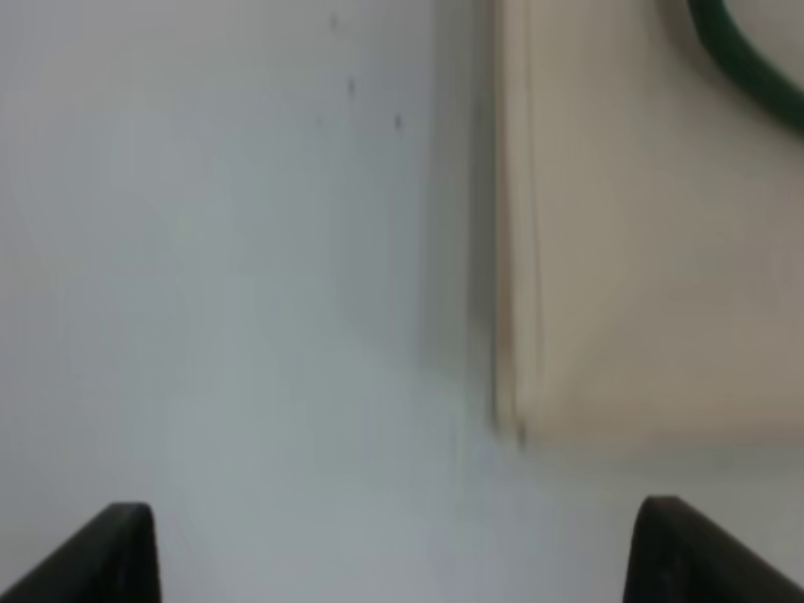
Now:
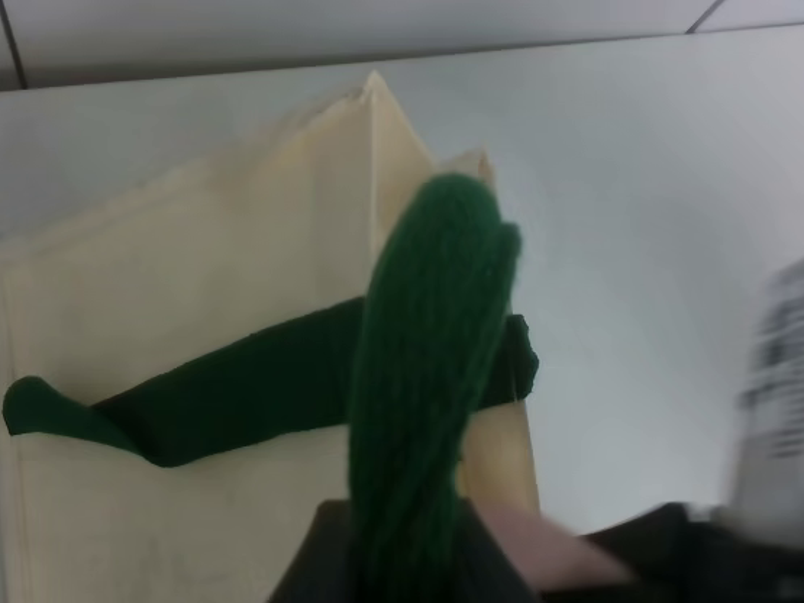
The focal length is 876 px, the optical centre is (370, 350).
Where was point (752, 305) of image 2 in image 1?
out of view
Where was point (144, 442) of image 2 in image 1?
out of view
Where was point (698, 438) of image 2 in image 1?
out of view
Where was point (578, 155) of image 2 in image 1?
out of view
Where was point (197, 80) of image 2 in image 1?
out of view
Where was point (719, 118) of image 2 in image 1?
out of view
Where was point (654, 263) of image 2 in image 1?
out of view
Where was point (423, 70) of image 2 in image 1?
out of view
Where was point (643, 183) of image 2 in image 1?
out of view
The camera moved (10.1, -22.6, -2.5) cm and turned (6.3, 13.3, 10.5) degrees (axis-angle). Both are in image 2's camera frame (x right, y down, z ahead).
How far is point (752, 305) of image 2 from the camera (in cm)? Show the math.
In image 1: out of view, so can't triangulate
Depth by eye: about 51.9 cm
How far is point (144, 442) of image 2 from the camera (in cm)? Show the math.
In image 1: out of view, so can't triangulate
Depth by eye: about 38.1 cm
